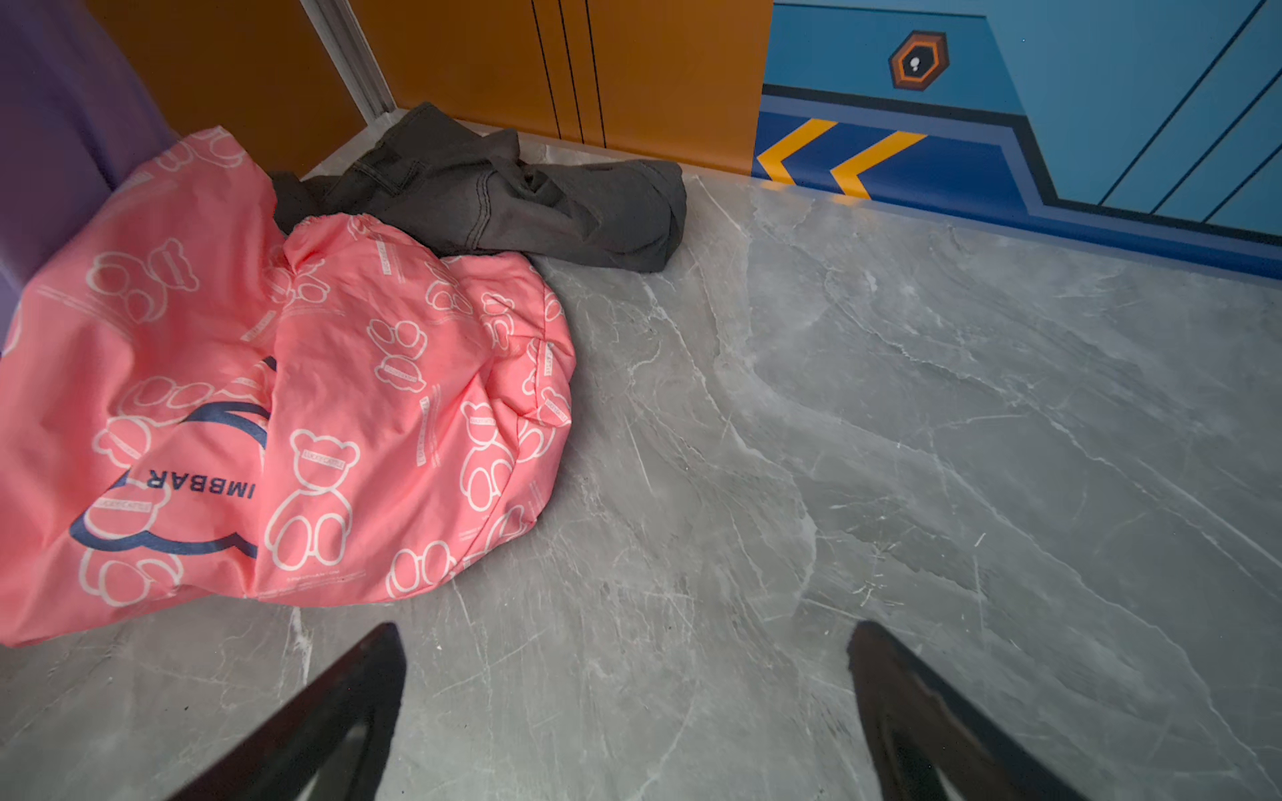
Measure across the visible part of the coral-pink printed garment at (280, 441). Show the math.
Actual size: about 30.0 cm
Edge pixels: (247, 155), (299, 605)
Size in the image = sqrt((299 - 247)^2 + (605 - 155)^2) = 453 px
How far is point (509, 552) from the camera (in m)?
0.315
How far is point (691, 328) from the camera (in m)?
0.405
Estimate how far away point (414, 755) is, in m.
0.259
